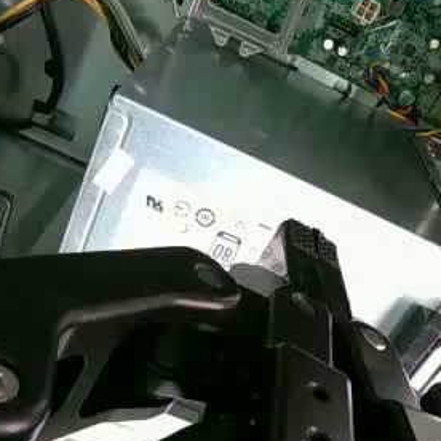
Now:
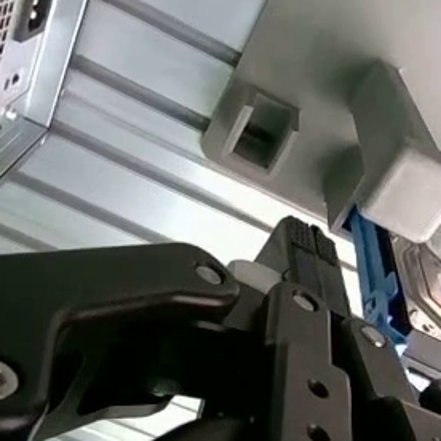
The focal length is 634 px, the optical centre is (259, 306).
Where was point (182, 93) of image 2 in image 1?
out of view
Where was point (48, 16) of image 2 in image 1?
hidden
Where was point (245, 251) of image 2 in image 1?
out of view
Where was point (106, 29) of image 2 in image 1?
hidden
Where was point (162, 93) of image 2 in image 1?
out of view
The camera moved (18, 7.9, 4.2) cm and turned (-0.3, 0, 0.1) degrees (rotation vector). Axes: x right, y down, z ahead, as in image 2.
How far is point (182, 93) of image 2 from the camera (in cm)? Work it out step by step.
Match in image 1: out of view, so can't triangulate
Estimated depth ≈ 34.5 cm
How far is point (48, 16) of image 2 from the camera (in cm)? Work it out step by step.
Match in image 1: hidden, so can't triangulate
Estimated depth ≈ 30.5 cm
